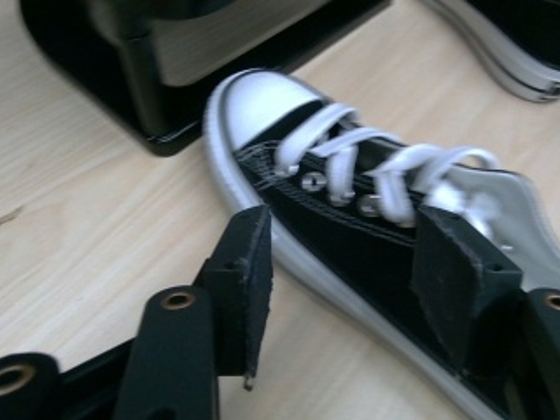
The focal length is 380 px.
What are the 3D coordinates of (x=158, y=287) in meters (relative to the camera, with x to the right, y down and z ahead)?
(-0.061, 0.040, 0.198)

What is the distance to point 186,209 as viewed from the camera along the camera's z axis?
221mm

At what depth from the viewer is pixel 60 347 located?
182mm

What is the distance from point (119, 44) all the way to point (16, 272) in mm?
122

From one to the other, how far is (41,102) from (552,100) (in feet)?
1.217

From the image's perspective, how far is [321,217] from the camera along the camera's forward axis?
0.577 ft

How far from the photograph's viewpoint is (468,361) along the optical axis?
73mm

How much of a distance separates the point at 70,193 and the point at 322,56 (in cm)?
20.1

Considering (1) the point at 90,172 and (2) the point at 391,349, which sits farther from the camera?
(1) the point at 90,172

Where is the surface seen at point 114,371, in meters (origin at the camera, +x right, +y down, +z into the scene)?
(-0.028, 0.027, 0.066)

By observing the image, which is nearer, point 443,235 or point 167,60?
point 443,235

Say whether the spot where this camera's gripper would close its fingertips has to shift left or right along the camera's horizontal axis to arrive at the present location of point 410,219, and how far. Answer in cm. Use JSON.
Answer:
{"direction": "right", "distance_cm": 3.5}

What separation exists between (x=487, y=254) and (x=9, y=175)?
24.7 centimetres

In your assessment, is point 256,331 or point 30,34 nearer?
point 256,331

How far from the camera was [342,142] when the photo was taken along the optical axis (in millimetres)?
180

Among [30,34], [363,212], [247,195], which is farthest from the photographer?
[30,34]

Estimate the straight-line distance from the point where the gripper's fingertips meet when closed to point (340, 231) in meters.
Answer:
0.060

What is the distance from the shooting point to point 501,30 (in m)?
0.283

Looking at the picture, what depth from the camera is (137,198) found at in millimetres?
223

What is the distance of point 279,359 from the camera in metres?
0.183

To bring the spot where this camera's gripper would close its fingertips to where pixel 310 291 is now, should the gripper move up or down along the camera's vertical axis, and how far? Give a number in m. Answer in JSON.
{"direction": "down", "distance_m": 0.033}

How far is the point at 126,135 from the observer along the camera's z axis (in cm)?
24.4

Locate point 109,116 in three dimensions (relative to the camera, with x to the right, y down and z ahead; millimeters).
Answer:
(-106, -59, 247)

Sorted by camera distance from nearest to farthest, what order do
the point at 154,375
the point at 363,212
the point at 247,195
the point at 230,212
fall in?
the point at 154,375
the point at 363,212
the point at 247,195
the point at 230,212

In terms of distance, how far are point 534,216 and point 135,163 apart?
8.37 inches

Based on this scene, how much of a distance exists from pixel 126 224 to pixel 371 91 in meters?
0.193

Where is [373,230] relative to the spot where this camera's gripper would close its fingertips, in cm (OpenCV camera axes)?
(2.3, 0.1, 5.4)
